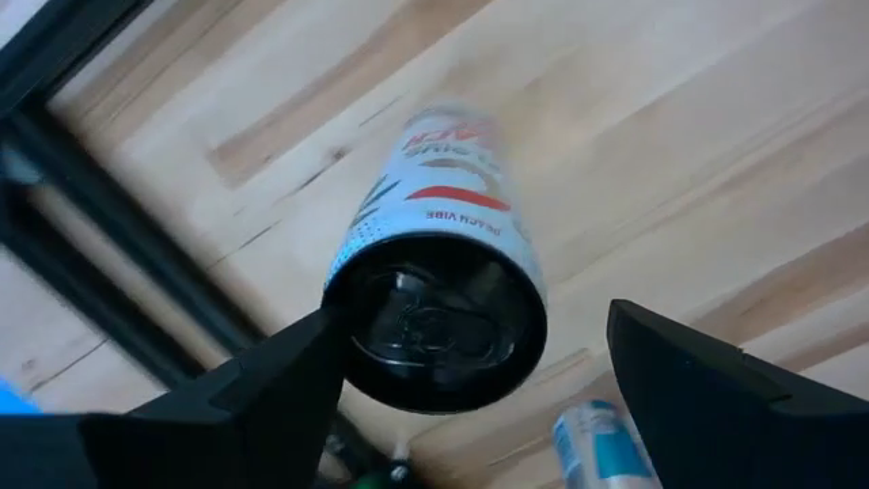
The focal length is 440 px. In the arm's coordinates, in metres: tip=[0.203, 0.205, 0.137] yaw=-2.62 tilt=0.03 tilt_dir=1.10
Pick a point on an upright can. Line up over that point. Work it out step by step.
Upright can: pixel (435, 294)
Going straight down, the gripper lands at: (478, 325)
Error right in the picture ≈ -0.010 m
Error up in the picture ≈ 0.010 m
Picture right, in the arm's axes = (cos(yaw), sin(yaw)) = (cos(-2.62), sin(-2.62)) = (-0.867, -0.498)
Picture up, in the arm's axes = (-sin(yaw), cos(yaw)) = (0.498, -0.867)
Move = error right * picture right + error up * picture up = -0.010 * (-0.867, -0.498) + 0.010 * (0.498, -0.867) = (0.014, -0.004) m
New position = tip + move = (0.203, 0.205) + (0.014, -0.004) = (0.217, 0.201) m
Length of the move = sqrt(0.014^2 + (-0.004)^2) = 0.015 m
Already lined up (within 0.02 m)? 0.015 < 0.02, so yes
